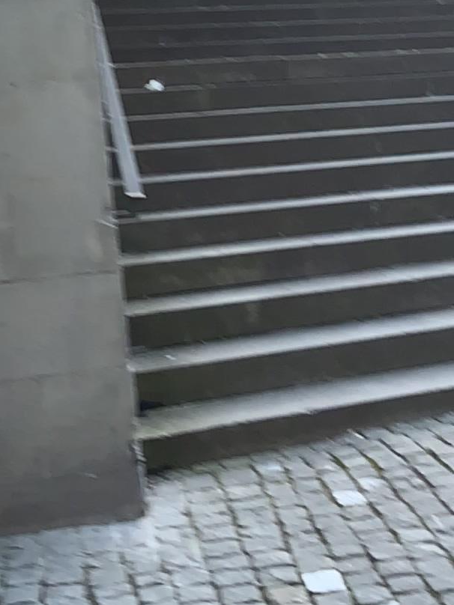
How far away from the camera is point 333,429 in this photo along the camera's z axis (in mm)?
4390

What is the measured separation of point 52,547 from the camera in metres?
3.59

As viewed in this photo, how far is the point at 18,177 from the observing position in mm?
3606

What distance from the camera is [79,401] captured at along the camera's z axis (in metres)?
3.72

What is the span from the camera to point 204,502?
12.6ft

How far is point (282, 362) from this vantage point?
186 inches

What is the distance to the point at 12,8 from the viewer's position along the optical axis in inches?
139

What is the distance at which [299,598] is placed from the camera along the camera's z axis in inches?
124
